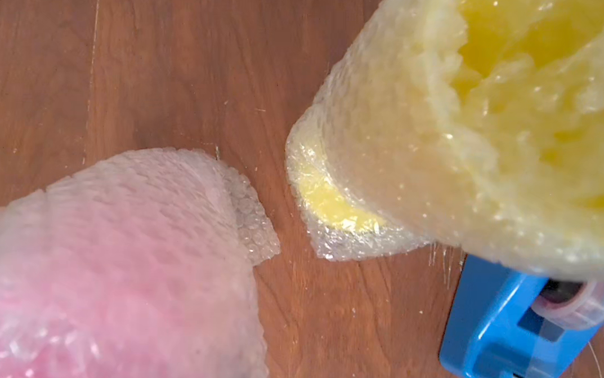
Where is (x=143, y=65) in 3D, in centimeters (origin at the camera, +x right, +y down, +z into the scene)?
(-11.6, -8.4, 25.7)

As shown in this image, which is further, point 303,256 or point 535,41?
point 303,256

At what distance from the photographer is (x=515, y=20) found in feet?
0.433

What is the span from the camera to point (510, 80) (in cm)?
13.6

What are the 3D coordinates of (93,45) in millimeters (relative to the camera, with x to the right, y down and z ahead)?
(-153, -99, 251)

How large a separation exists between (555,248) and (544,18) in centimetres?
6.8

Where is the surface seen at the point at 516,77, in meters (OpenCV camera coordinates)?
(0.065, -0.033, 0.136)

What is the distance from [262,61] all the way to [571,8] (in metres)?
0.185

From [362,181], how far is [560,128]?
5.8 centimetres

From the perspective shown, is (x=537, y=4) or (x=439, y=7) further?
(x=537, y=4)

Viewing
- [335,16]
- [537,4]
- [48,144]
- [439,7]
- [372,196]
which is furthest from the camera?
[335,16]

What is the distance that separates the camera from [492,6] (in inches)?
5.02

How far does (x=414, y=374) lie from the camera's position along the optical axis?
0.271m

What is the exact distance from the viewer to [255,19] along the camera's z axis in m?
0.275

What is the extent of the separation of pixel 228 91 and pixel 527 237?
0.210 metres

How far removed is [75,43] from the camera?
24.9 centimetres

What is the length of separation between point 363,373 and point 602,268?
0.188 metres

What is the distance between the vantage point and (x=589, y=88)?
0.125 metres

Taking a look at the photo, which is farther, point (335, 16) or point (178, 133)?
point (335, 16)

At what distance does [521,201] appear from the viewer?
10.0 centimetres

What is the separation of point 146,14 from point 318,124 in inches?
6.54

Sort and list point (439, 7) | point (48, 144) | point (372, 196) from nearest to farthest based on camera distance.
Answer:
point (439, 7)
point (372, 196)
point (48, 144)

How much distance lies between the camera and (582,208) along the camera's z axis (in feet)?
0.367
